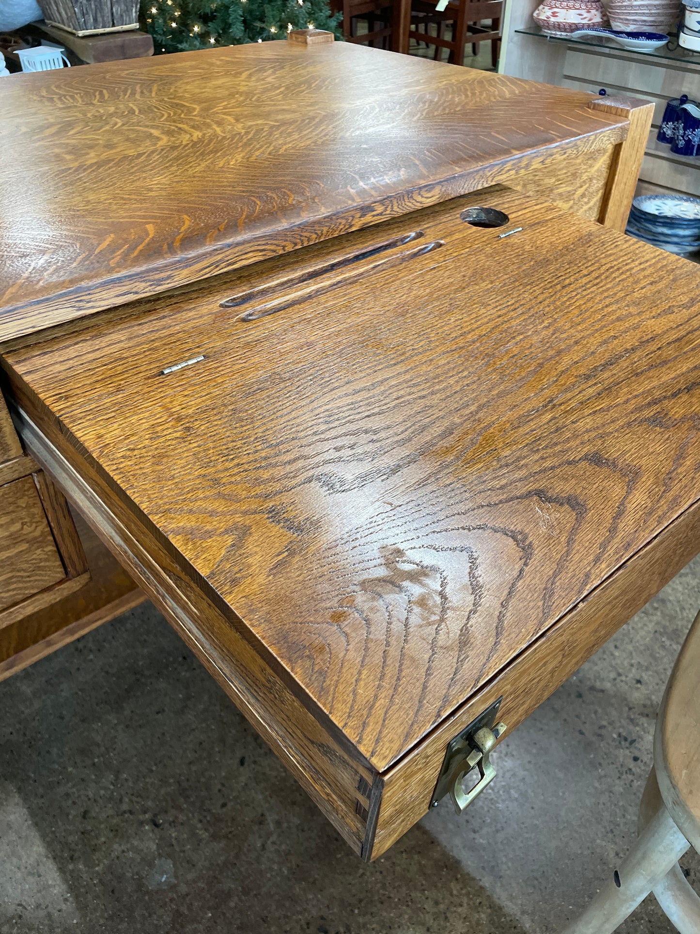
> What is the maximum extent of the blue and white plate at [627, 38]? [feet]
0.8
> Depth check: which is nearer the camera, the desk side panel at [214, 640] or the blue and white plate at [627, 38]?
desk side panel
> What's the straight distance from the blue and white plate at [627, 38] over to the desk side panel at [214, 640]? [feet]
7.3
